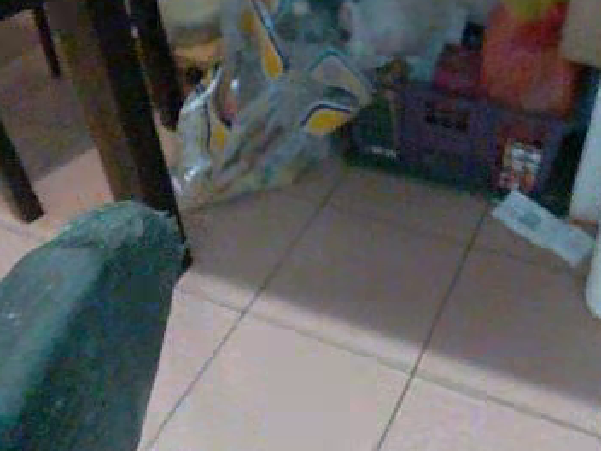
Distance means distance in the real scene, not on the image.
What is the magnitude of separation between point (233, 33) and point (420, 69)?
336 millimetres

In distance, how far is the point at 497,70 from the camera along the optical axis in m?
1.100

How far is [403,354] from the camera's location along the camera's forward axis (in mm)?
1005

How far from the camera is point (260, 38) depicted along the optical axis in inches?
43.93

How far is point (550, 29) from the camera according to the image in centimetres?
103.6

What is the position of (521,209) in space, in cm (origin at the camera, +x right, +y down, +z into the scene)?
(38.6, -2.7, 118.0)

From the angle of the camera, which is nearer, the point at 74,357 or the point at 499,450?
the point at 74,357

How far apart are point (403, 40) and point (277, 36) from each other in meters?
0.233

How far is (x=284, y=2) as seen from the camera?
1.130m

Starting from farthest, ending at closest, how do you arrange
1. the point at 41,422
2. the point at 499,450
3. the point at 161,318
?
the point at 499,450
the point at 161,318
the point at 41,422

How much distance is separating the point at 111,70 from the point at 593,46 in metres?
0.668

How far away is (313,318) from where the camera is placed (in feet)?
3.509

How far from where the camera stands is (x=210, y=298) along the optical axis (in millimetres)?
1119

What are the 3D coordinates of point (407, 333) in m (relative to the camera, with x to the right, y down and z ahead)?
(0.160, 0.162, 1.030)

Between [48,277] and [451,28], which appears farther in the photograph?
[451,28]

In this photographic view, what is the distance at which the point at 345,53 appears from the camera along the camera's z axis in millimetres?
1166

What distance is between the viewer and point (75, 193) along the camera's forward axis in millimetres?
1342

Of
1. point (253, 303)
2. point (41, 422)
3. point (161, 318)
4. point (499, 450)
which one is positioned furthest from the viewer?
point (253, 303)

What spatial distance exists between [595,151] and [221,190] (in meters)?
0.638

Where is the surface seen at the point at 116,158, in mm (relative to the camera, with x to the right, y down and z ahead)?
(-246, -91, 977)

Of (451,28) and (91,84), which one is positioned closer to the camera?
(91,84)

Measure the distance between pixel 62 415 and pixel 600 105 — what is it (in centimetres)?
106.6

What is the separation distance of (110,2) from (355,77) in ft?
1.492
